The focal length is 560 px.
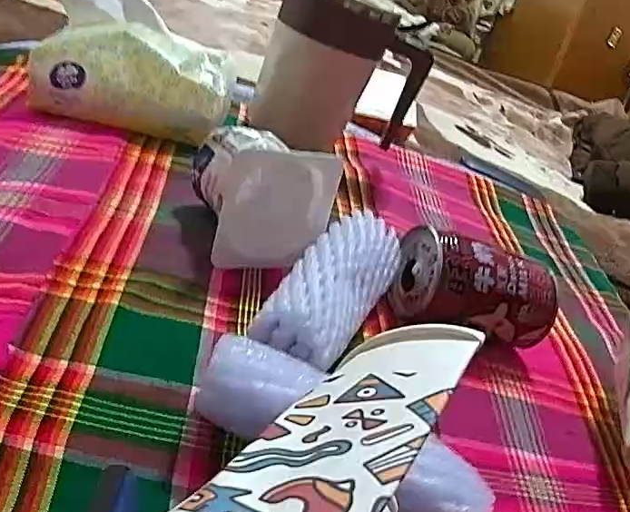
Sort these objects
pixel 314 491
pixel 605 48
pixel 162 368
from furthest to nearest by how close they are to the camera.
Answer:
pixel 605 48, pixel 162 368, pixel 314 491

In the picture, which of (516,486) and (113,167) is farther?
(113,167)

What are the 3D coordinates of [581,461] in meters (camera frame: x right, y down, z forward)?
(0.141, 0.097, 0.250)

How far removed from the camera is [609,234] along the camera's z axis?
0.774 metres

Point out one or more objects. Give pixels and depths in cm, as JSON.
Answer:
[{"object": "red milk can", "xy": [485, 284], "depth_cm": 26.7}, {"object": "brown-lidded mug", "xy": [326, 66], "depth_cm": 38.4}, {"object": "white wrapper", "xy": [271, 202], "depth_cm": 26.1}, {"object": "patterned paper cup", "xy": [317, 466], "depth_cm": 9.9}, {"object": "tissue pack", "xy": [126, 75], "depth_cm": 33.7}]

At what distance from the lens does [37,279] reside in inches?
8.33

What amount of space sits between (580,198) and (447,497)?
1005 millimetres

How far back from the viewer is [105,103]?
0.340 metres

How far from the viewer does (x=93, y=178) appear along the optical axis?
29.1cm

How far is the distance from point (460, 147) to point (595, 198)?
1.067ft

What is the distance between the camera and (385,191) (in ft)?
1.380

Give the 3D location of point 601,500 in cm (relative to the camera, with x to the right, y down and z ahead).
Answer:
(14.7, 11.2, 23.1)

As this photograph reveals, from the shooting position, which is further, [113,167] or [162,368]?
[113,167]

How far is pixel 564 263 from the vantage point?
0.461 meters

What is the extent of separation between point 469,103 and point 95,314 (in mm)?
1272

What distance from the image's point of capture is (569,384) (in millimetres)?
301

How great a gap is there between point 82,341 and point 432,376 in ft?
0.431

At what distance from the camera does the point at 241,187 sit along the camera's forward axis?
0.814 ft
